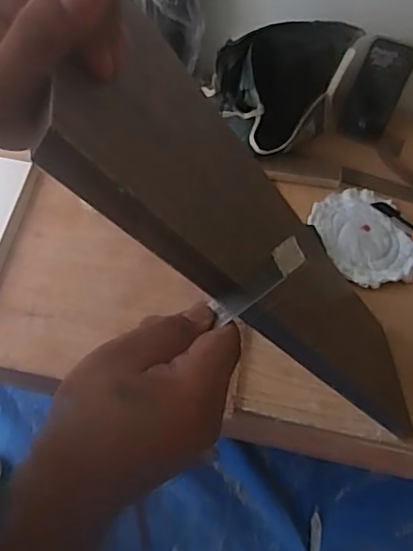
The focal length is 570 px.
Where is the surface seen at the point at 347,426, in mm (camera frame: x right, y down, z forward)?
(180, 191, 757)

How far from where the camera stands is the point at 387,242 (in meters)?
0.89

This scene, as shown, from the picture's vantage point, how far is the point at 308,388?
76.9cm

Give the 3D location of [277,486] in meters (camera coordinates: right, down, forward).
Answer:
(0.150, 0.458, 1.288)

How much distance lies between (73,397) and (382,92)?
84.9cm

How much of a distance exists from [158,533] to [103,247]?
653 mm

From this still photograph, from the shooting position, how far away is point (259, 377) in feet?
2.53

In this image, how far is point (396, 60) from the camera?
3.036ft

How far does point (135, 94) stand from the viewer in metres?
0.28

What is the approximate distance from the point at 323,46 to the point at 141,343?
685 millimetres

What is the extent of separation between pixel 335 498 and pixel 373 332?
635mm

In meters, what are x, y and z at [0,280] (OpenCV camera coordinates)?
(-0.303, 0.004, 0.811)

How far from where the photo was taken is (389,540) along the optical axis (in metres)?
1.27

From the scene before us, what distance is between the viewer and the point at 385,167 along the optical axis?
3.189 ft

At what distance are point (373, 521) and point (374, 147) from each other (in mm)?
806

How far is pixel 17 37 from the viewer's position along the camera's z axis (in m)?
0.20

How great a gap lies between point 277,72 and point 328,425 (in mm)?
511

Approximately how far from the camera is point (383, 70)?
0.94 m
